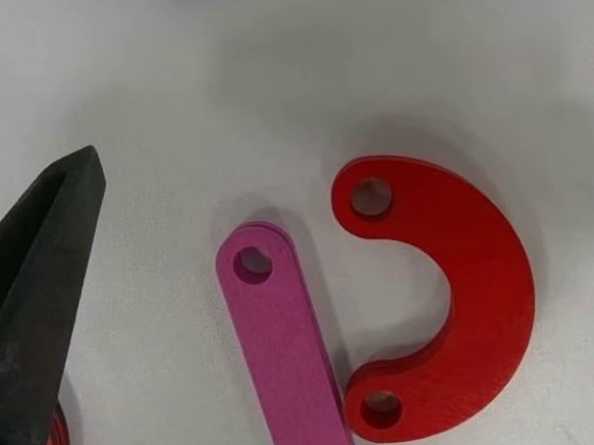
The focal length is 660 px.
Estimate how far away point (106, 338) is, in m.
0.17
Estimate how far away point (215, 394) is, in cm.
16.6
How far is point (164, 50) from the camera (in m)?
0.15
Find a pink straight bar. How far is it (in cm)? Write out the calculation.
Position in the image: (261, 280)
Endpoints: (260, 405), (334, 382)
Span in pixels = sqrt((334 - 260)^2 + (405 - 382)^2) = 77 px
Physical span: about 1.9 cm
Distance = focal length * physical span / span in pixels = 660 * 1.9 / 77 = 16.3 cm
